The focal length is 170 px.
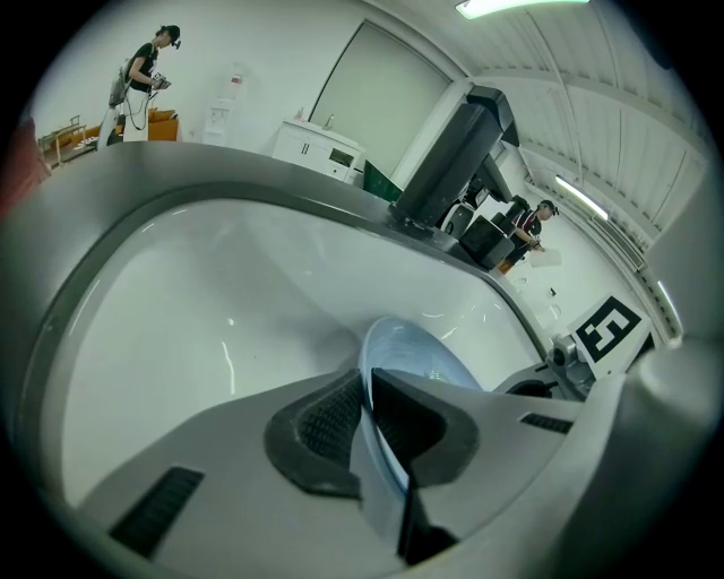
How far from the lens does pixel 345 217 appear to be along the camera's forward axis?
0.13m

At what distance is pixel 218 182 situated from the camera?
80 mm

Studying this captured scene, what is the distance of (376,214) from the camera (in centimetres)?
15.7

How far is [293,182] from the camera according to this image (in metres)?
0.12

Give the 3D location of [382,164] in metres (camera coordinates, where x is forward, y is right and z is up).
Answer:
(2.363, 0.311, 1.976)

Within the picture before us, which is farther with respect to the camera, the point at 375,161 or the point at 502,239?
the point at 375,161

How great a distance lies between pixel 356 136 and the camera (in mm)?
1969

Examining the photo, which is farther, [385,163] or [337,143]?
[385,163]

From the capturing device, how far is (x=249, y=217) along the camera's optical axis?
0.10 metres

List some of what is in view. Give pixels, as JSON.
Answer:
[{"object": "white sink wall", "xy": [205, 307]}]

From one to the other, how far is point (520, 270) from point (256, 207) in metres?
4.45

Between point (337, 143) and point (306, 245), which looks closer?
point (306, 245)

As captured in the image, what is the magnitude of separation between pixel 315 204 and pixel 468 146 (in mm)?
157

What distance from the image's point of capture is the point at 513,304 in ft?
0.83

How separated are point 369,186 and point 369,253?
7.754 ft

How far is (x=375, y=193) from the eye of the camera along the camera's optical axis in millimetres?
2118

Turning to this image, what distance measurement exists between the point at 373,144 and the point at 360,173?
1.691 feet

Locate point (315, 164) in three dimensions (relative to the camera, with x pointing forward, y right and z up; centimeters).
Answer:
(172.4, -57.1, 146.9)
